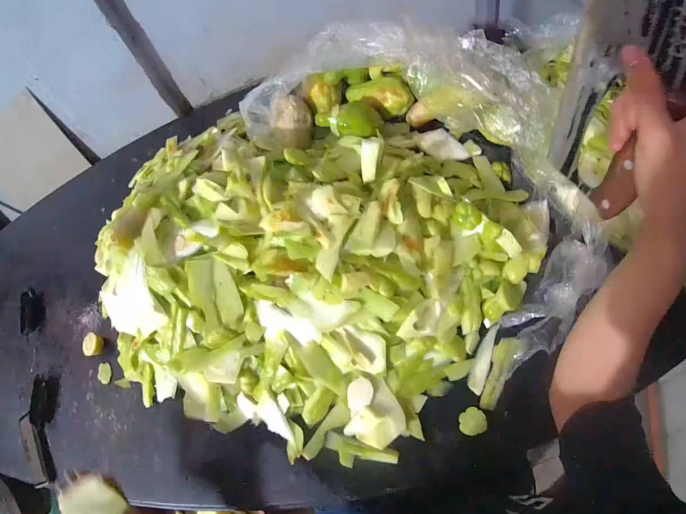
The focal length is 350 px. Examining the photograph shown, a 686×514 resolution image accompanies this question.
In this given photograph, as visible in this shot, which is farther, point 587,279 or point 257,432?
point 257,432

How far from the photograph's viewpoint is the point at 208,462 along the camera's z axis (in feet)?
1.25

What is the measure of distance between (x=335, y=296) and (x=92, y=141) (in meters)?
1.32

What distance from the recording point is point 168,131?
642 mm

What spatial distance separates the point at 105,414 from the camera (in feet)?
1.38

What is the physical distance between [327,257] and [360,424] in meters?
0.19

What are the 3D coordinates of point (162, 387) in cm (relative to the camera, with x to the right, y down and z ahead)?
(-25.4, 18.3, 41.3)

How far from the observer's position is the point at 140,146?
0.63 meters

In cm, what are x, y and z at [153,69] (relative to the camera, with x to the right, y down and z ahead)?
(-70.5, -71.1, 101.2)

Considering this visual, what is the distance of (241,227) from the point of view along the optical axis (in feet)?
1.26

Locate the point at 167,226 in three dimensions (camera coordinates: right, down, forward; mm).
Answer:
(-215, -38, 384)

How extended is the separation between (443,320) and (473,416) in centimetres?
11.8

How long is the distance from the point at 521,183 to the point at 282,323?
0.39 m

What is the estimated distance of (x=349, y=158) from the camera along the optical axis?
46.7cm

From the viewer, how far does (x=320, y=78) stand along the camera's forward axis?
0.51 metres

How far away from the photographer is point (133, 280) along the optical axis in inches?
14.45

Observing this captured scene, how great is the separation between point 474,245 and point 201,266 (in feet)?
1.06

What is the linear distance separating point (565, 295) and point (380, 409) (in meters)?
0.25

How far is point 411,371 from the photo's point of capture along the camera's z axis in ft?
1.23
